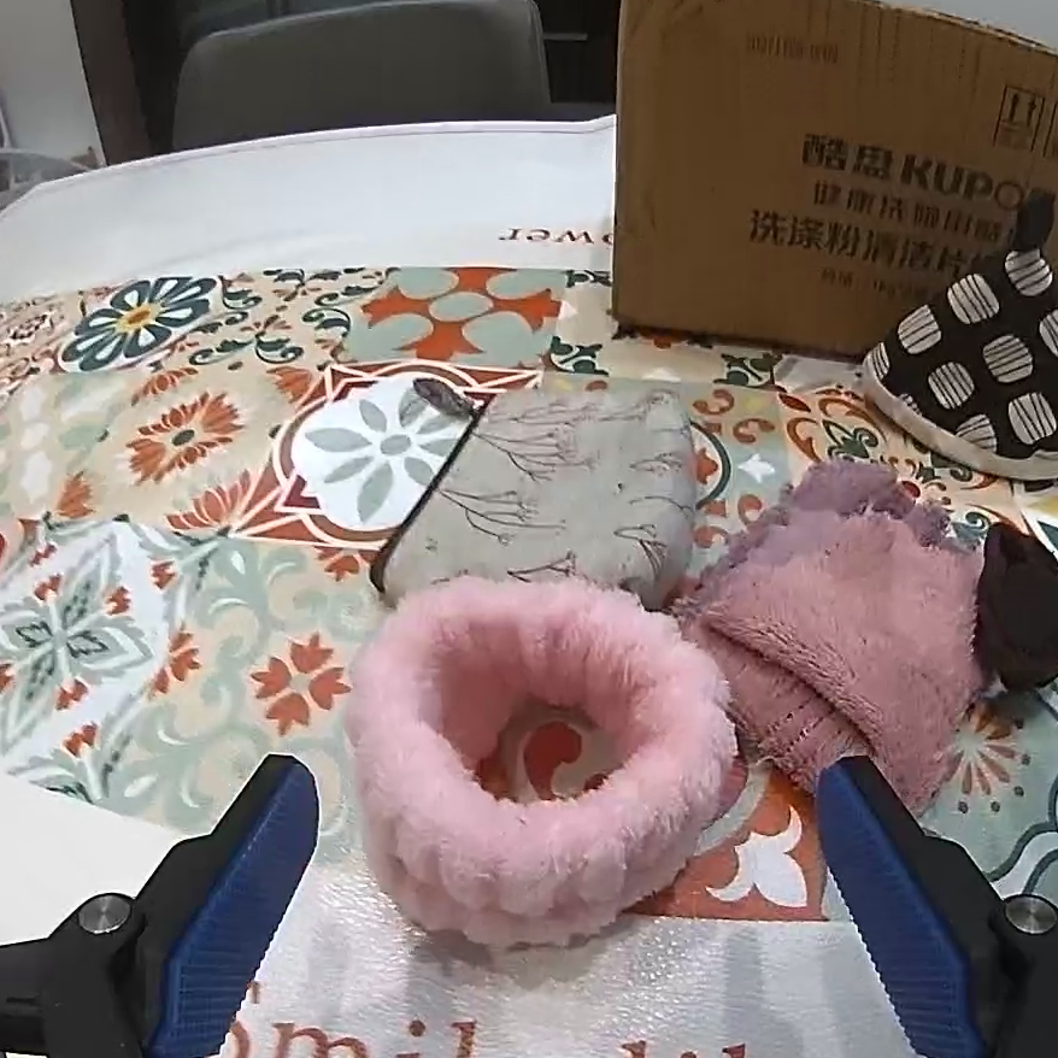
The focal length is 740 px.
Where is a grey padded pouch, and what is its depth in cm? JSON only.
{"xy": [564, 495], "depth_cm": 21.1}
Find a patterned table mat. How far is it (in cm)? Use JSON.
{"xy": [94, 616], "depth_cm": 20.5}
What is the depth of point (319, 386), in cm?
27.8
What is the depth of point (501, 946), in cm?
14.6
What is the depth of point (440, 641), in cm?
14.1
